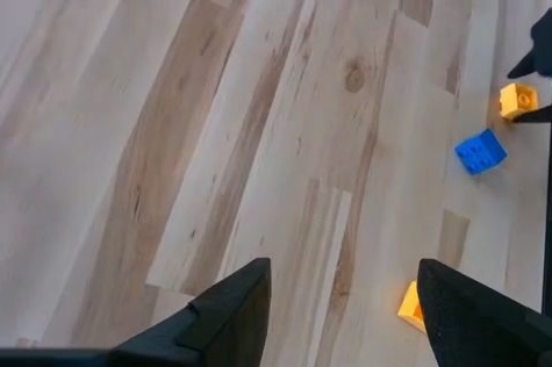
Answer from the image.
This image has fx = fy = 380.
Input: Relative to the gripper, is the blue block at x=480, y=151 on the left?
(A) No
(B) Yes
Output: (A)
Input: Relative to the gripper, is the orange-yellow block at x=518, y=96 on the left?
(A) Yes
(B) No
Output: (B)
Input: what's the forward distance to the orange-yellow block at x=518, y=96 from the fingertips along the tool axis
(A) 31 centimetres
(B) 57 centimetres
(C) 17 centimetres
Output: (A)
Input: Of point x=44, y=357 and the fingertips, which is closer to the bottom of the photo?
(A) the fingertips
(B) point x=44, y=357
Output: (B)
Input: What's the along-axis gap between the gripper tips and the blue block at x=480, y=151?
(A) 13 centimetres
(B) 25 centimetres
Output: (B)
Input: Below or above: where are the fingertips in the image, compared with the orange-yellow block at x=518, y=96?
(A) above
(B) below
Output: (B)
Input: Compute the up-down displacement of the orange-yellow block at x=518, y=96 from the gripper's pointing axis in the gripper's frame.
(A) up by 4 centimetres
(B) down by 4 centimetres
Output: (A)
